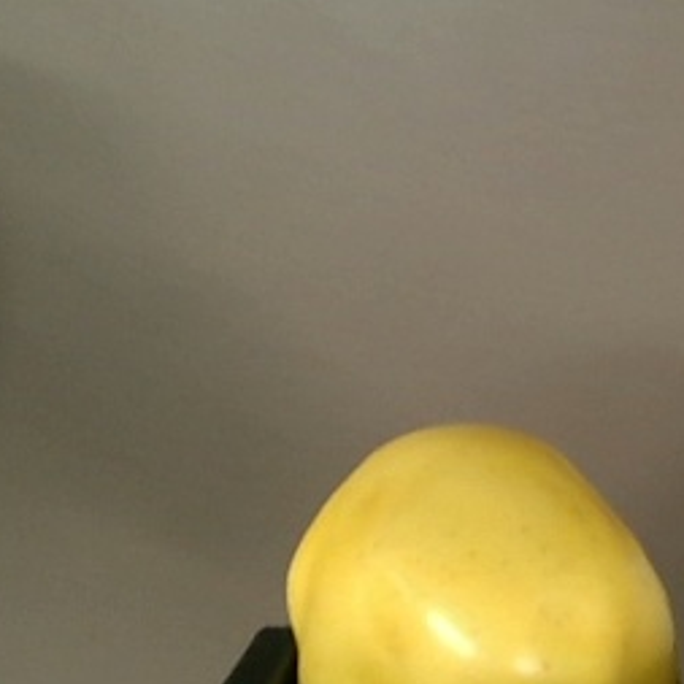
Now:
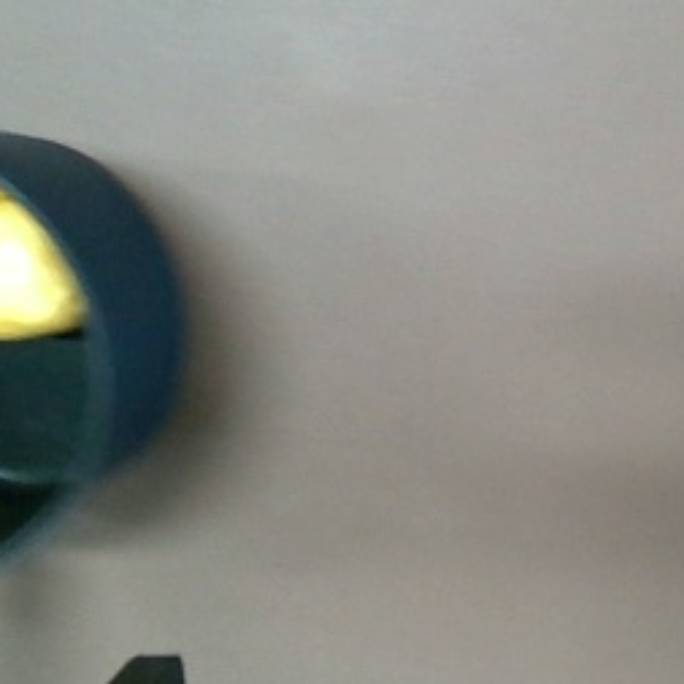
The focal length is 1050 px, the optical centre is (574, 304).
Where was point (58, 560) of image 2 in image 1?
out of view
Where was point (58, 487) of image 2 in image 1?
out of view
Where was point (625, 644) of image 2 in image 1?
out of view
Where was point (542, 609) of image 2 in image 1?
out of view
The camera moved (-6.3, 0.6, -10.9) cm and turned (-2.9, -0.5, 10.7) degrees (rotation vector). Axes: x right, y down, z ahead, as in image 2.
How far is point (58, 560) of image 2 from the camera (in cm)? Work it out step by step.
In image 1: out of view, so can't triangulate
Depth by eye ≈ 47.4 cm
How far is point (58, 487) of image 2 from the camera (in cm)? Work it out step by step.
In image 1: out of view, so can't triangulate
Depth by eye ≈ 44.5 cm
